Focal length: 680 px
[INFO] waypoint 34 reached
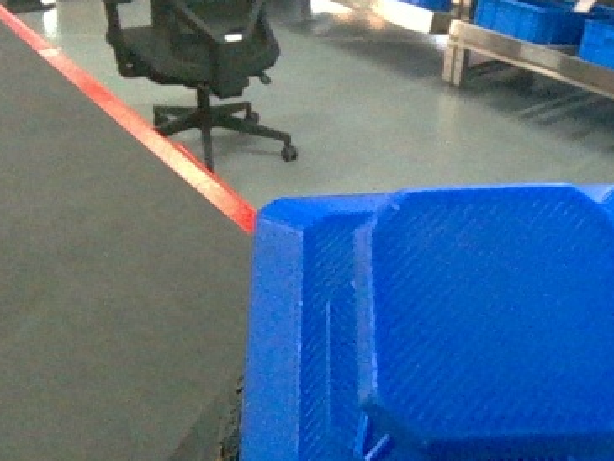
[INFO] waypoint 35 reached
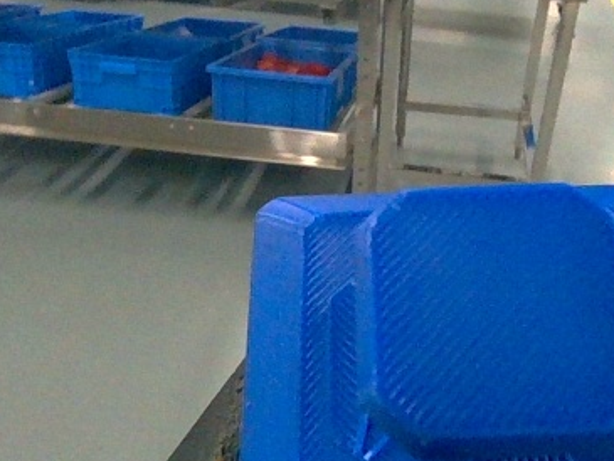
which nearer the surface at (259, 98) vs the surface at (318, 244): The surface at (318, 244).
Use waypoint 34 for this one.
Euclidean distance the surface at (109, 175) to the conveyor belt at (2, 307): 9.6 inches.
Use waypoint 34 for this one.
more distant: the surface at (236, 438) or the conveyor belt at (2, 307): The conveyor belt at (2, 307).
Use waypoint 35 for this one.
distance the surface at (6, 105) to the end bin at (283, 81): 32.2 inches.
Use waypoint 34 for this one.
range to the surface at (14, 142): 34.5 inches.
